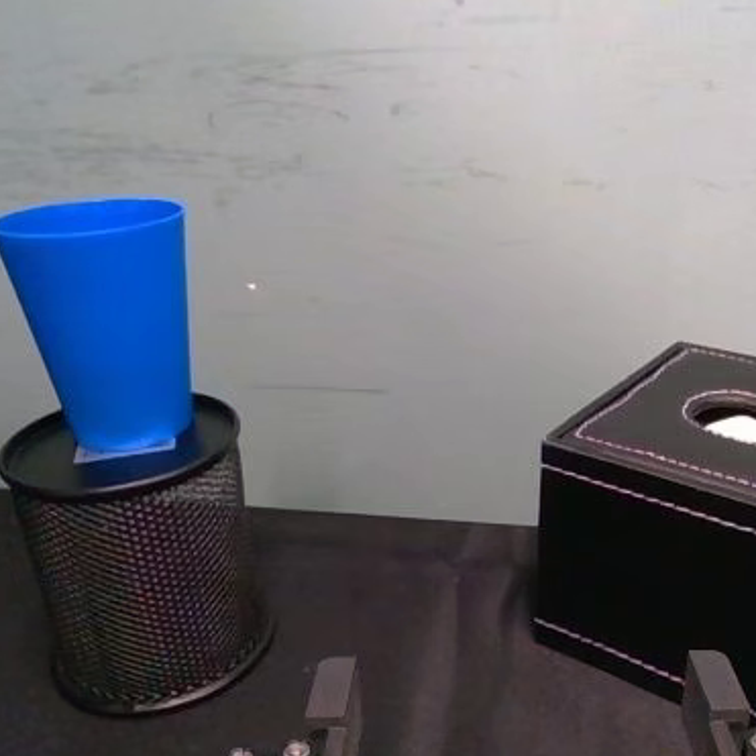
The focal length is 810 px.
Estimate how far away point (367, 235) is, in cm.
62.7
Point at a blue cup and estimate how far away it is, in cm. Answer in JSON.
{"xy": [94, 267], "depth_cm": 25.3}
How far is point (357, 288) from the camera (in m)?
0.648
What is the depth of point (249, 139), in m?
0.609
